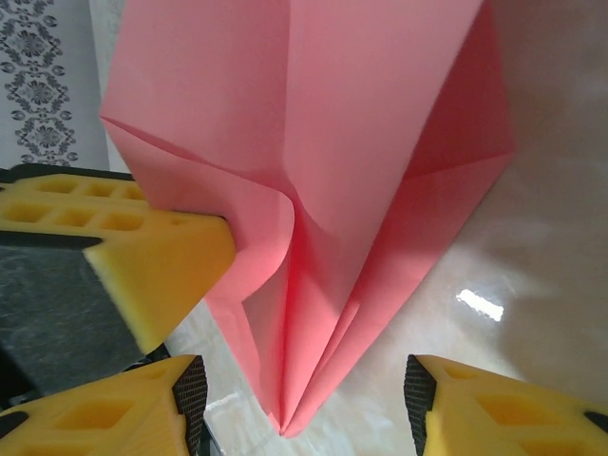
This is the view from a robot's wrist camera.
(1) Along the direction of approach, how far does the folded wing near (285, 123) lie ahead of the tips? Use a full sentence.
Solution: In the pointing direction, the distance still to close between the jaws and the folded wing near (285, 123) is 3.7 cm.
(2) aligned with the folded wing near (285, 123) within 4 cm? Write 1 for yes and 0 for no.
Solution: 0
